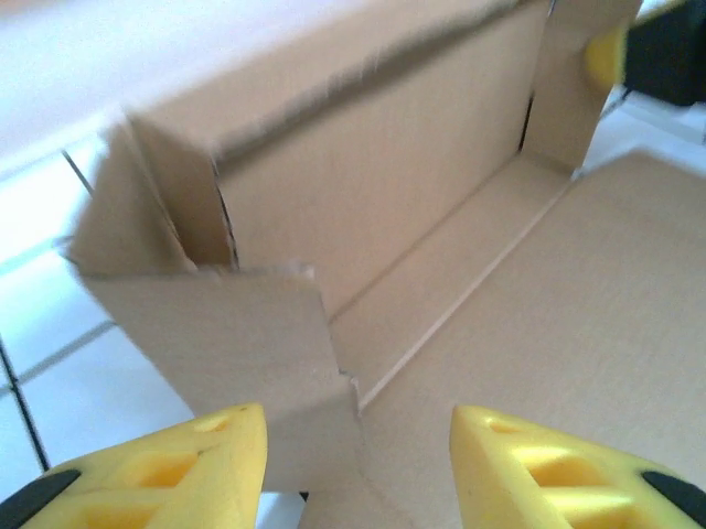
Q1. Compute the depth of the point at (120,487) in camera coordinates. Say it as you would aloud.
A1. six centimetres

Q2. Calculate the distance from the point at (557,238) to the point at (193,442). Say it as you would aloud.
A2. twenty-nine centimetres

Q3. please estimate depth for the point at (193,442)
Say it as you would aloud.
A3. seven centimetres

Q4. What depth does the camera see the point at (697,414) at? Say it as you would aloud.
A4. twenty-three centimetres

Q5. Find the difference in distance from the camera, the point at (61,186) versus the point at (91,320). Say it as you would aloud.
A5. eight centimetres

